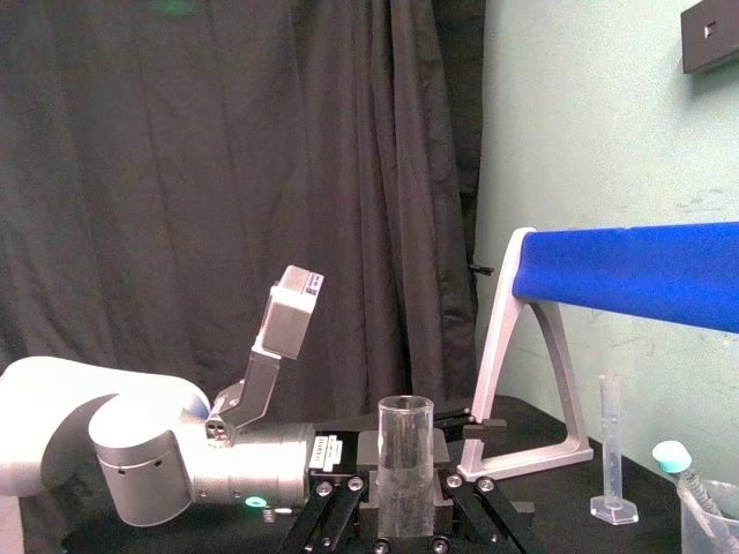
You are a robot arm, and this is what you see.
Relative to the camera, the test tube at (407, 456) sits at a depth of 14.1 centimeters.
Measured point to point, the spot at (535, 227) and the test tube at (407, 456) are 101.4 centimeters apart.
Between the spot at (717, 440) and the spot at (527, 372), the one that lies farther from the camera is the spot at (527, 372).
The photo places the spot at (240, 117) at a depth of 111.5 centimeters.
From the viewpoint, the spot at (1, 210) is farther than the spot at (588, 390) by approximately 18.2 centimeters.
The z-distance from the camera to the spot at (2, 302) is 113.7 centimeters.
